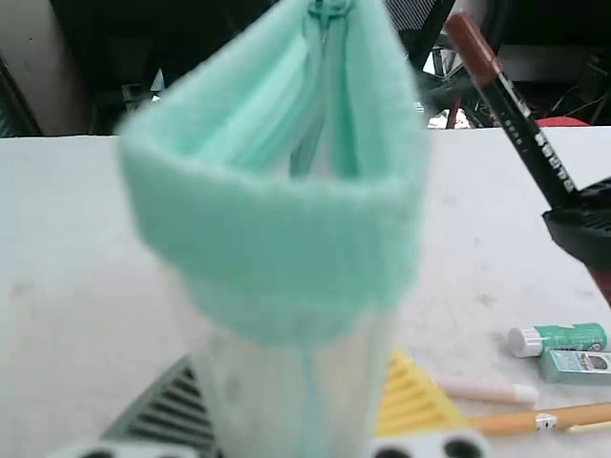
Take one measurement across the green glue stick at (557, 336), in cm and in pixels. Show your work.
Real span ≈ 1.5 cm
Opposite edges: (556, 325), (558, 348)
Span in the image = √((558 - 556)² + (348 - 325)²) = 23 px
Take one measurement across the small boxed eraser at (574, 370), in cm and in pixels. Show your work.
Real span ≈ 2.1 cm
Opposite edges: (574, 384), (576, 351)
Span in the image = √((576 - 574)² + (384 - 351)²) = 33 px
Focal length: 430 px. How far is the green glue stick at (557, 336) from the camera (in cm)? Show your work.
Distance from the camera = focal length × real span / span in the image = 430 × 1.5 / 23 = 28.0 cm
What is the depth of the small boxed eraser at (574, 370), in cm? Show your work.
Distance from the camera = focal length × real span / span in the image = 430 × 2.1 / 33 = 27.4 cm
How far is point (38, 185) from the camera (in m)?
0.400
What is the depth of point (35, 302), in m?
0.302
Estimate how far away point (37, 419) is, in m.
0.242
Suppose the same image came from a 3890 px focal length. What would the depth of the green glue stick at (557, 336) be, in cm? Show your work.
Distance from the camera = focal length × real span / span in the image = 3890 × 1.5 / 23 = 253.7 cm
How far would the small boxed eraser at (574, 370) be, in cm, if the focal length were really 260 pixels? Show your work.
Distance from the camera = focal length × real span / span in the image = 260 × 2.1 / 33 = 16.5 cm
